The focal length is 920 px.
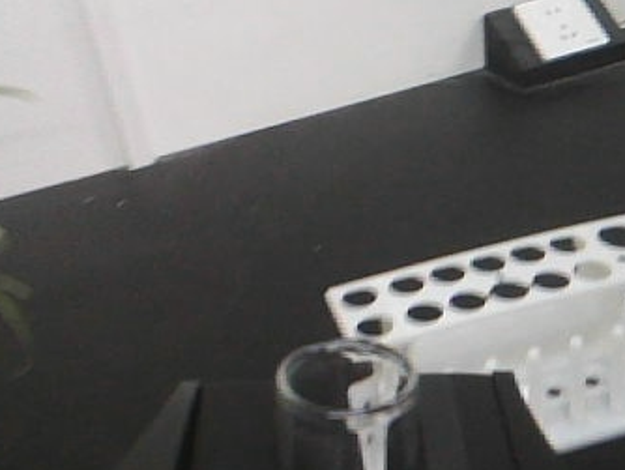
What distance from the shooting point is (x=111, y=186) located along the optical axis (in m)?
0.988

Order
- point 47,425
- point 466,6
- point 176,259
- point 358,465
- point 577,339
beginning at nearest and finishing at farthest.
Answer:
1. point 358,465
2. point 577,339
3. point 47,425
4. point 176,259
5. point 466,6

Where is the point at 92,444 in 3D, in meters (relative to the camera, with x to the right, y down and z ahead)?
(-0.152, 0.145, 0.651)

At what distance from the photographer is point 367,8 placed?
1038 millimetres

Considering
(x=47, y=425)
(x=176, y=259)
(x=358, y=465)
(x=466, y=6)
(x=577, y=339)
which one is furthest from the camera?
(x=466, y=6)

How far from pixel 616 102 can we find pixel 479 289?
50.5cm

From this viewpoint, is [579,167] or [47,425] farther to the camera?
[579,167]

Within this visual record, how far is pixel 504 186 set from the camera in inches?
34.34

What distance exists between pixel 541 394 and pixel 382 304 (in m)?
0.117

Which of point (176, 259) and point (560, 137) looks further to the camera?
point (560, 137)

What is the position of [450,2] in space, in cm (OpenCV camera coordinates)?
(16.1, -27.2, 106.9)

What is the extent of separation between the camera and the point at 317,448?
0.101 metres

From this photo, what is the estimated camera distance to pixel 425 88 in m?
1.093

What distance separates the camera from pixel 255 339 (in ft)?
2.379

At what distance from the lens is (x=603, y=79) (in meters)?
1.045

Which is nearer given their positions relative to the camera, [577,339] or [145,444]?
[145,444]

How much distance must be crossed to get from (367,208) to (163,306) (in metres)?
0.217

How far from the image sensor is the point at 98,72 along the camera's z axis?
0.970m

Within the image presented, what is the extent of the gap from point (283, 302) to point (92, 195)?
0.313 m

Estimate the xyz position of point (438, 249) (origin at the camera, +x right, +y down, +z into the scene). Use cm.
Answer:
(11.0, 1.3, 79.6)

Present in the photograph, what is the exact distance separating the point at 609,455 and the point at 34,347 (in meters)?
0.453

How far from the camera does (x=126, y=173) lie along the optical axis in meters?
1.010

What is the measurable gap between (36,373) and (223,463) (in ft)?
2.188
